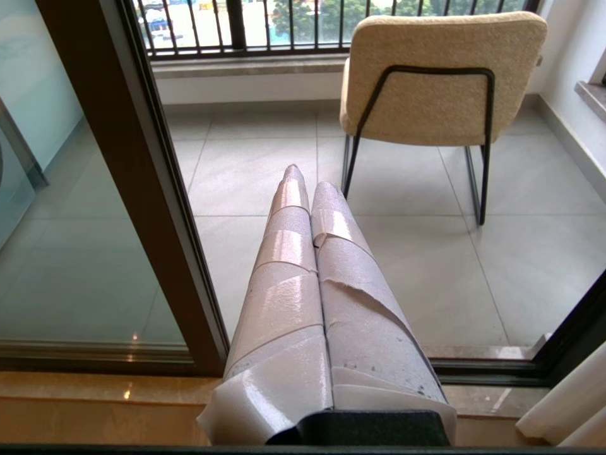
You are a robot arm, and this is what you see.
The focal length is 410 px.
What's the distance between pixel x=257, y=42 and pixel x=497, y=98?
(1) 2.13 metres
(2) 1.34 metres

(2)

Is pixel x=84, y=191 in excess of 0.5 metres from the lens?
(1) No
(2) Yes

(2)

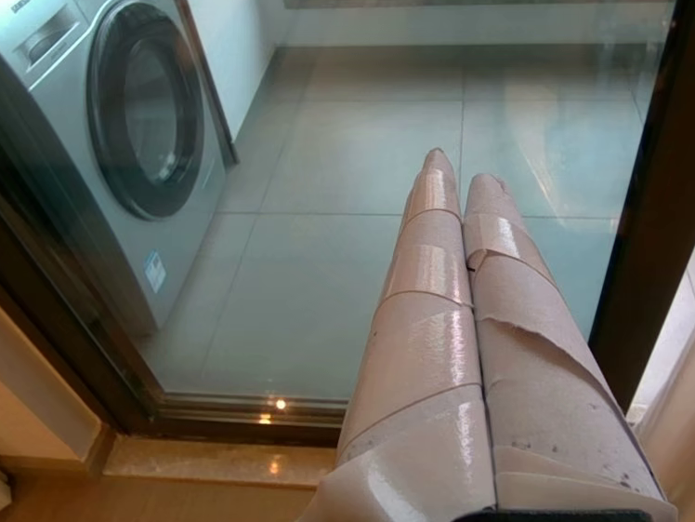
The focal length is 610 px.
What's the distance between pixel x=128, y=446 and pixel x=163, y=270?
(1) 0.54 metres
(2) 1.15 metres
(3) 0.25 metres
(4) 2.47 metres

(1)

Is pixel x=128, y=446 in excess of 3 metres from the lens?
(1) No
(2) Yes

(1)

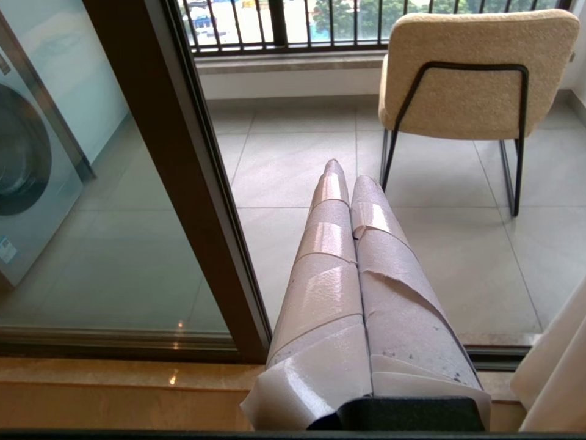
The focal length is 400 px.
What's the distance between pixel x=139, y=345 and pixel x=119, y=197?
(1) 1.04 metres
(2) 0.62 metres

(2)

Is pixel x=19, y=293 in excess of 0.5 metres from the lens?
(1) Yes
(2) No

(1)

